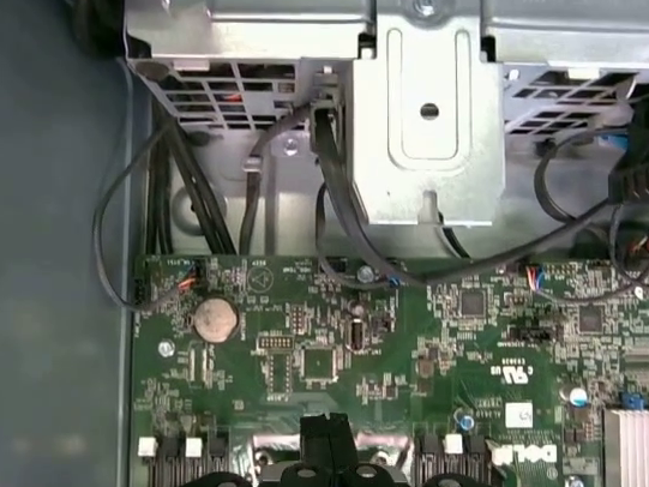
[request] Let me know the depth of the surface at [307, 239].
[reply] 24.1 cm
[request] I want to know how far the coin battery at pixel [217, 319] is from the camera.
[reply] 21.8 cm
[request] For this photo, is the surface at [166, 445] or the folded metal bracket at pixel [428, 113] closer to the camera?
[reply] the folded metal bracket at pixel [428, 113]
[request] What's the depth of the surface at [482, 150] in this frame?
[reply] 15.2 cm
[request] What's the range from the camera to the surface at [276, 29]?
[reply] 15.0 cm
